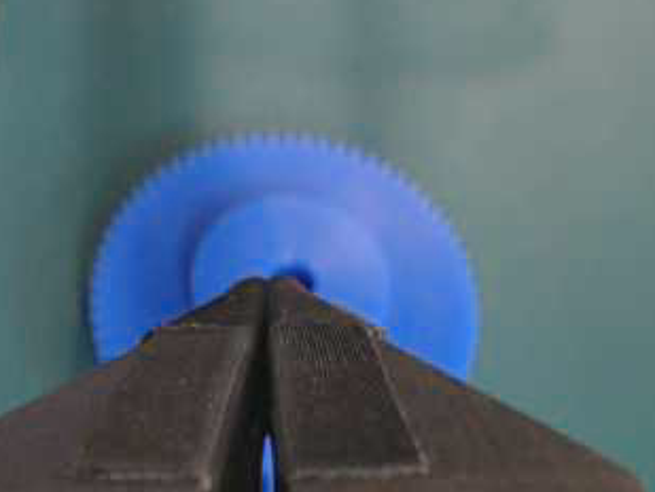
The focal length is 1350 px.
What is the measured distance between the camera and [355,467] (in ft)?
0.33

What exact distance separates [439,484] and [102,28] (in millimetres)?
332

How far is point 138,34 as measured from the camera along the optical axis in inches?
16.08

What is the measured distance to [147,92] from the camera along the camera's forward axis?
1.311 feet

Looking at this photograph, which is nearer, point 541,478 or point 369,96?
point 541,478

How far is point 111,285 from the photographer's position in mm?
357

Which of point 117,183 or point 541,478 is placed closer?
point 541,478

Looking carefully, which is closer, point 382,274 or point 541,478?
point 541,478

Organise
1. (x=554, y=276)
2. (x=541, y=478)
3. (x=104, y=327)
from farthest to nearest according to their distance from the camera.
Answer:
1. (x=554, y=276)
2. (x=104, y=327)
3. (x=541, y=478)

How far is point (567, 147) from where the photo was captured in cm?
41.1

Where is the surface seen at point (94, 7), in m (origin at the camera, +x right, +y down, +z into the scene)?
(-0.071, -0.073, 0.411)

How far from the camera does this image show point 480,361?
1.229 ft

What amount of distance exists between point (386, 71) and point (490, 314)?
0.09 meters

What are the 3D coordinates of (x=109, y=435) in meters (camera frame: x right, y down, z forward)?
(-0.017, 0.015, 0.107)

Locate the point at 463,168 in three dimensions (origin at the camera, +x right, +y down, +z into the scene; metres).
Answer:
(0.040, -0.023, 0.403)

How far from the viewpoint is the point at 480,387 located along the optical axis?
371 millimetres

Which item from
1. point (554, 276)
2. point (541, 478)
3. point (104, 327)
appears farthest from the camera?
point (554, 276)

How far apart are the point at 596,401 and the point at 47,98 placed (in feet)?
0.59

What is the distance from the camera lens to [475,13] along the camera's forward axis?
1.408 feet

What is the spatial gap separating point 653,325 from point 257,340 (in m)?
0.26

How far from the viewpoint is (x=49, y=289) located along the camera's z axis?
14.44 inches

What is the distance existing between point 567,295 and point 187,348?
26.9 cm
